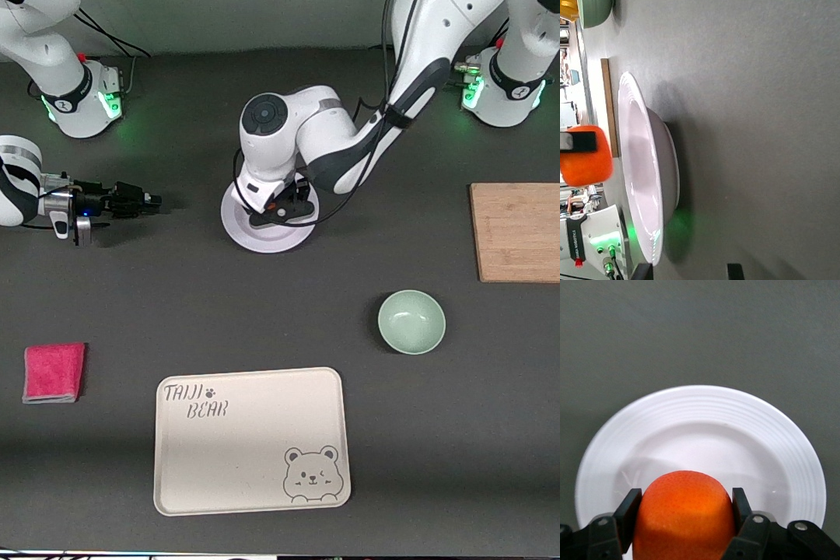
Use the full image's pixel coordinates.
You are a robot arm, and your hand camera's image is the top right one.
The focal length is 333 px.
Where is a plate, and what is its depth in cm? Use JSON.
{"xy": [646, 177], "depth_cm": 43.9}
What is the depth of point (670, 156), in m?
0.321
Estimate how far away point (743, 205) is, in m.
0.219
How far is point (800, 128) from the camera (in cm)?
15.4
